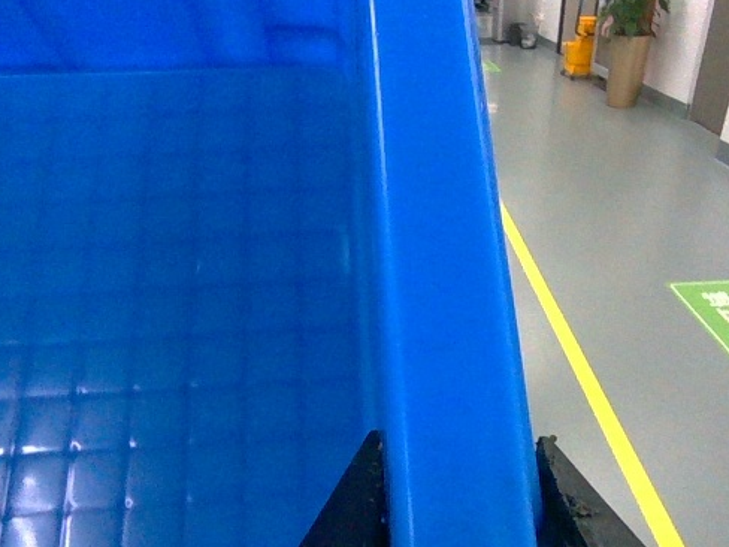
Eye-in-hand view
> How far does the spot at pixel (108,232) lie from the point of view of this shot?
The depth is 25.2 centimetres.
> Need the closer of the spot at pixel (20,314) and the spot at pixel (475,72) to the camera.
The closer one is the spot at pixel (475,72).
> how far the spot at pixel (26,196) from the spot at pixel (108,232)
Best guess: 3.9 centimetres.
> Say the depth of the spot at pixel (26,196).
Roughly 25.7 centimetres from the viewpoint.
> For the log: distance between the spot at pixel (20,314) and the spot at pixel (475,72)?
I get 21.9 centimetres.
